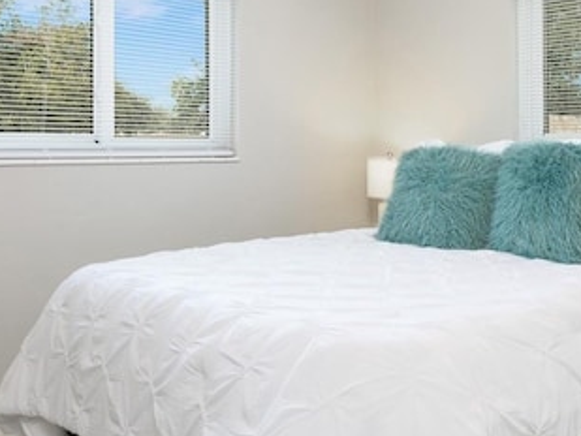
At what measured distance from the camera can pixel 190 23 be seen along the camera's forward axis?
12.0 ft

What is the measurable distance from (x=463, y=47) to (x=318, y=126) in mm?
967

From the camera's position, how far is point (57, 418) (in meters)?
2.27

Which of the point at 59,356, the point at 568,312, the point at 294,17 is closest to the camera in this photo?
the point at 568,312

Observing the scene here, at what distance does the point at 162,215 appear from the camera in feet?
11.4

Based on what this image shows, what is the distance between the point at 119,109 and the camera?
3436 mm

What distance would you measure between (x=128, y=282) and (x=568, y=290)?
1.29 metres

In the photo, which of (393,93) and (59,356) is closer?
(59,356)

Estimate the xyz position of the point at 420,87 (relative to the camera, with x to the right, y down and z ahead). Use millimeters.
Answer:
(782, -788, 4042)

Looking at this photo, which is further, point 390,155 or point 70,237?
point 390,155

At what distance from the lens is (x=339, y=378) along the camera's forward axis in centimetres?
142

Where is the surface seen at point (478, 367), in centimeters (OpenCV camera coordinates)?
(41, 32, 149)

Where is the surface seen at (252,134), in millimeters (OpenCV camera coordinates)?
(-199, -461, 3787)

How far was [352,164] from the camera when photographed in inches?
168

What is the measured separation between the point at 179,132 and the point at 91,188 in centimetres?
60

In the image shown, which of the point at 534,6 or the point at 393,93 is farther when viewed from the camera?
the point at 393,93

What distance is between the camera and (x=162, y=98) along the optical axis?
141 inches

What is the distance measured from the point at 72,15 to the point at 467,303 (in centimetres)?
238

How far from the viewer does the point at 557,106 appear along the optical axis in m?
3.43

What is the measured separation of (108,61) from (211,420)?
86.5 inches

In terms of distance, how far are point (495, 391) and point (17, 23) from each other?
2.59 meters

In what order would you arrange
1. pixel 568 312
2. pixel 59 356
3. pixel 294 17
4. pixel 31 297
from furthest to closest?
pixel 294 17 > pixel 31 297 > pixel 59 356 > pixel 568 312

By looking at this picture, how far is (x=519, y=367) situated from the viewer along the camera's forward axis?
157 centimetres
